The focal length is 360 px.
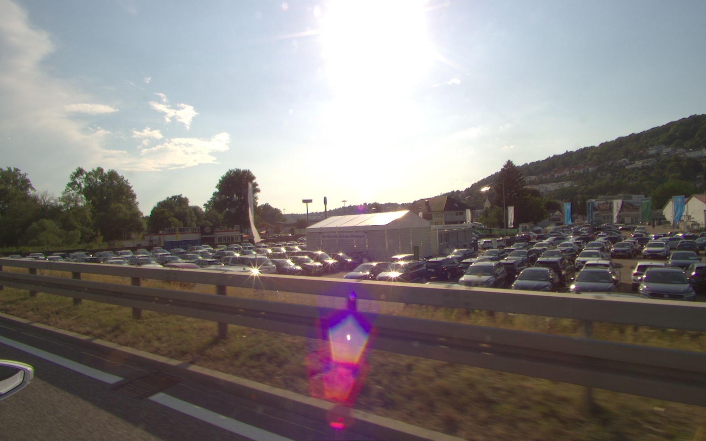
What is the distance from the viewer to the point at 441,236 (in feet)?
162

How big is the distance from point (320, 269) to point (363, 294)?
9279 millimetres

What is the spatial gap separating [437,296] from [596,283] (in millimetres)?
8009

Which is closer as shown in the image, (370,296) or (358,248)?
(370,296)

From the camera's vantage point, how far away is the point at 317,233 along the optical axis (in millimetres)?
43118

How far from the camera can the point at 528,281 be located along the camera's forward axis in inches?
707

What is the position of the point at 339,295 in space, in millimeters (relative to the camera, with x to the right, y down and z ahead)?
(-849, 3940, 21649)

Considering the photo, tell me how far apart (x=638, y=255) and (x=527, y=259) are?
1957 cm

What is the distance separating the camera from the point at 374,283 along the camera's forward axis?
23.3m

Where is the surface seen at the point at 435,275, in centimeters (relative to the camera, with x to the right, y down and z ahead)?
(579, 329, 2545)

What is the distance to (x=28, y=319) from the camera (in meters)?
6.28

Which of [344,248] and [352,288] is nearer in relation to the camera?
[352,288]

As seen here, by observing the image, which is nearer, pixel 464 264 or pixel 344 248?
pixel 464 264

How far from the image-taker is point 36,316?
642 centimetres

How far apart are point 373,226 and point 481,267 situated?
63.1 ft

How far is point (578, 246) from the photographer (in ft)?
144

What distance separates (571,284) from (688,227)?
7456 cm

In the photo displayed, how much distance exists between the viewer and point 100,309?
21.2 feet

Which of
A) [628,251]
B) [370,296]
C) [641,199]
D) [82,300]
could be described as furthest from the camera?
[641,199]

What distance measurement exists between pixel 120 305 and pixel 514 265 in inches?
871

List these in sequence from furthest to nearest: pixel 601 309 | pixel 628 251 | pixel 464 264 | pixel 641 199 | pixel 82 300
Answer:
pixel 641 199
pixel 628 251
pixel 464 264
pixel 601 309
pixel 82 300

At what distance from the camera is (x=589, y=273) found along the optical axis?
679 inches

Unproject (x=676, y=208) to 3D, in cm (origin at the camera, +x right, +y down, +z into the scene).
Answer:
(5148, -279, 5762)
